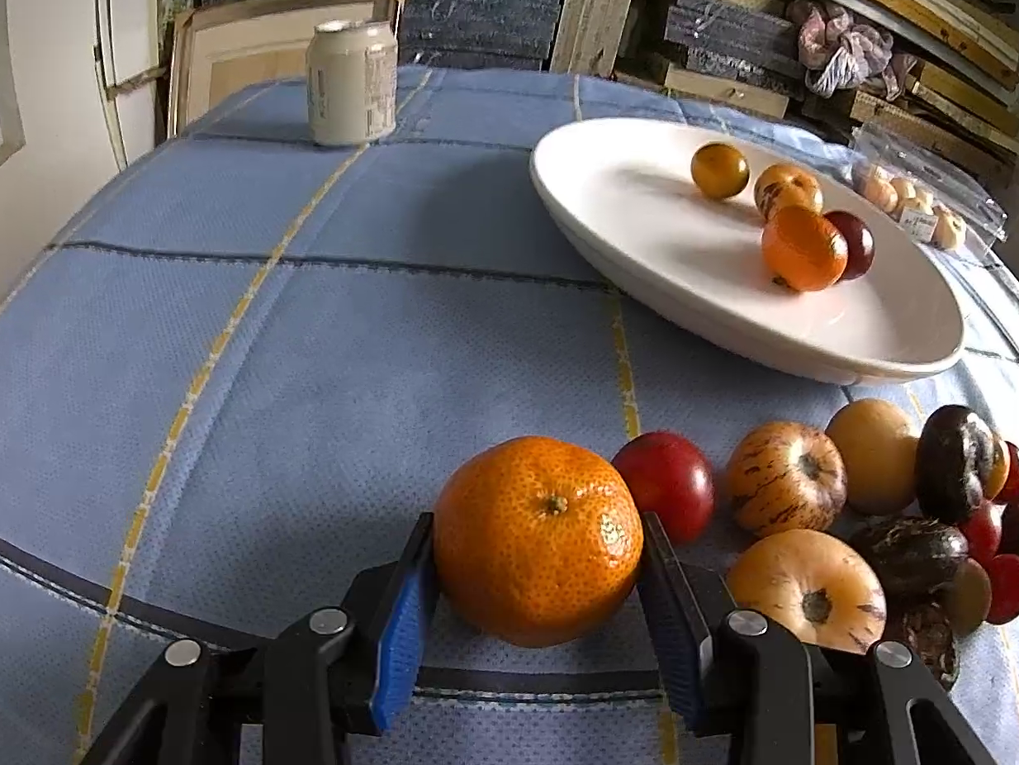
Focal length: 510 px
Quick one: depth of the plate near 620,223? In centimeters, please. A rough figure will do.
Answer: 26 cm.
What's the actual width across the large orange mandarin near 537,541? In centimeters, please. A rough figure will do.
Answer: 4 cm.
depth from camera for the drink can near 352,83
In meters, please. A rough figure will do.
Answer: 0.27 m.
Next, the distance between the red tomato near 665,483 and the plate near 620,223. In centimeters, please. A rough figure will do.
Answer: 17 cm.
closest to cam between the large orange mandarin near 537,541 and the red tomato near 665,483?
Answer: The large orange mandarin.
